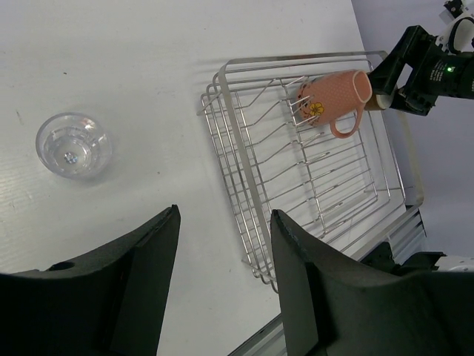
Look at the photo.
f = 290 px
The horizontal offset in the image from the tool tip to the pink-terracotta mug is 164mm right.
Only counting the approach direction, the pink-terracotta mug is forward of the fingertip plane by 306mm.
